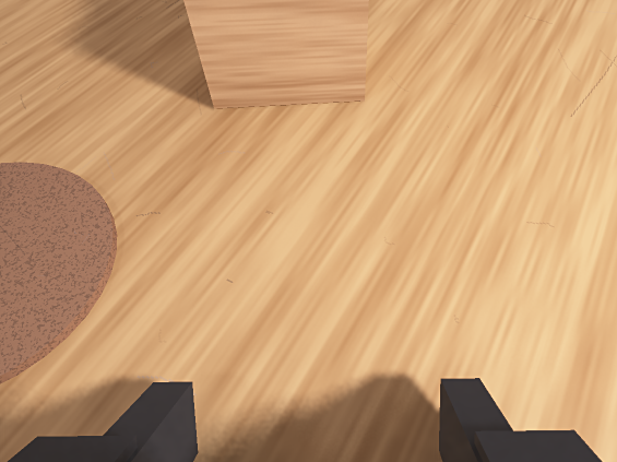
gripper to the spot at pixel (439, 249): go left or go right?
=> right
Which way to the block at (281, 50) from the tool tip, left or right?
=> left
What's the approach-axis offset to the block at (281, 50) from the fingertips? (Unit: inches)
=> 3.4
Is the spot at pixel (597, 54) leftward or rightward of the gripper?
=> right
